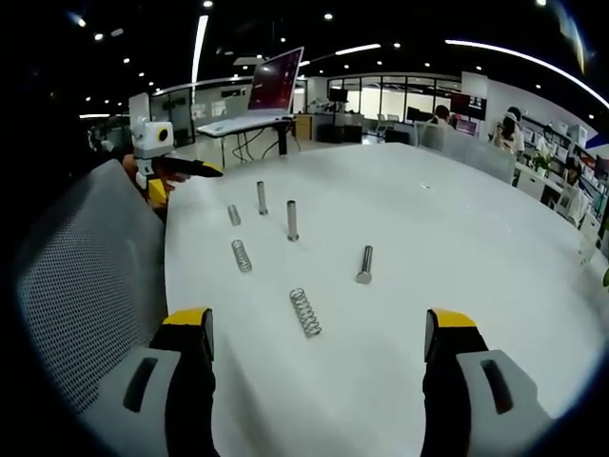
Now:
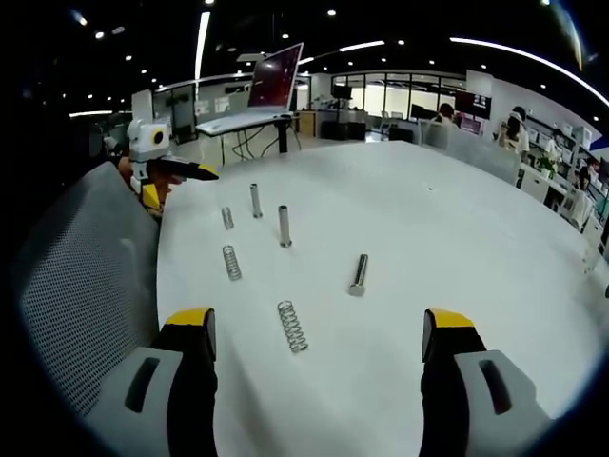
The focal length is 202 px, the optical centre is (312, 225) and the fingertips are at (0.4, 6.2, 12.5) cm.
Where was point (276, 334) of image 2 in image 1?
[287, 324]
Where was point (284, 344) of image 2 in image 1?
[296, 331]
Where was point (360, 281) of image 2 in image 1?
[367, 269]
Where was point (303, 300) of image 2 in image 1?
[313, 288]
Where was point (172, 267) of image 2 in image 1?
[178, 263]
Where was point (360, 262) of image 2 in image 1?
[365, 253]
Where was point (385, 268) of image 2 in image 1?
[389, 259]
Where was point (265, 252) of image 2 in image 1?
[273, 246]
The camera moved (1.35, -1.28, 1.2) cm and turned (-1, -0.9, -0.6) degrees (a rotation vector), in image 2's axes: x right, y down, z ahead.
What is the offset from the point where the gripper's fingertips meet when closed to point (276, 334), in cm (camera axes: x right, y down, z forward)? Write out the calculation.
In image 1: (287, 324)
Lens distortion: too large to triangulate
Depth by eye ≈ 16.5 cm
Right of the camera ≈ -3.3 cm
Down from the camera ≈ 10.1 cm
From the fingertips = (right, down, depth) - fingertips = (-3.3, 10.1, 16.5) - (0.4, 6.2, 12.5) = (-3.7, 3.9, 4.0) cm
If I closed now, would that point be between the fingertips? no
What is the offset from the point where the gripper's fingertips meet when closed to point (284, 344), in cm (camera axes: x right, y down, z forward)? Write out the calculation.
In image 1: (296, 331)
Lens distortion: too large to triangulate
Depth by eye ≈ 15.6 cm
Right of the camera ≈ -2.5 cm
Down from the camera ≈ 10.6 cm
From the fingertips = (right, down, depth) - fingertips = (-2.5, 10.6, 15.6) - (0.4, 6.2, 12.5) = (-2.9, 4.4, 3.1) cm
If I closed now, would that point be between the fingertips? no
